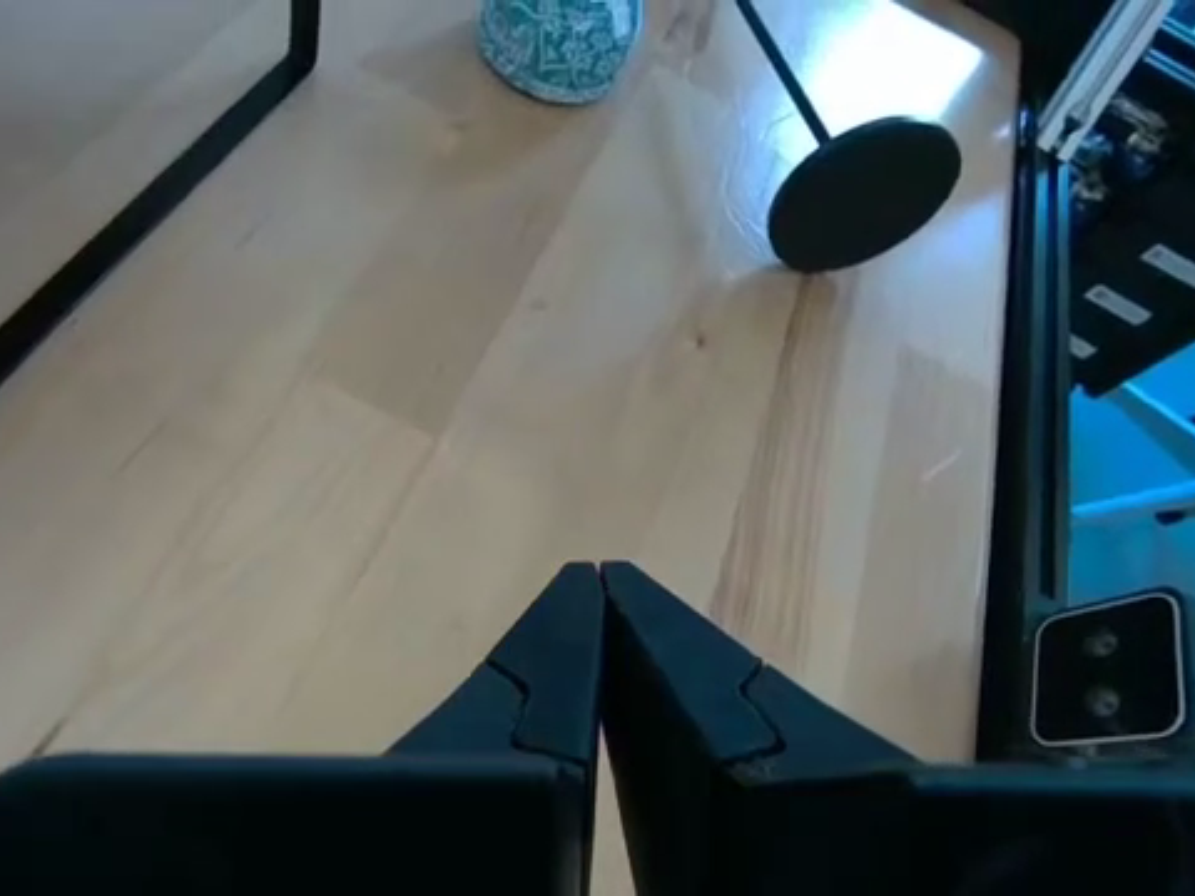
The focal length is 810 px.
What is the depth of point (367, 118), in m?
0.292
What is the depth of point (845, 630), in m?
0.249
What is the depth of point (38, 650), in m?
0.182
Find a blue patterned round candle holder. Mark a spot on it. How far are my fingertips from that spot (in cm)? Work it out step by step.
Where the fingertips would meet: pixel (592, 596), depth ≈ 11.0 cm
Blue patterned round candle holder: pixel (551, 41), depth ≈ 30.3 cm
Forward = object depth − fingertip depth = 30.3 − 11.0 = 19.3 cm
Right of the fingertips ≈ 0.3 cm
Down from the fingertips ≈ -17.6 cm
Straight-line distance = √(forward² + right² + down²) = √(19.3² + 0.3² + (-17.6)²) = 26.1 cm
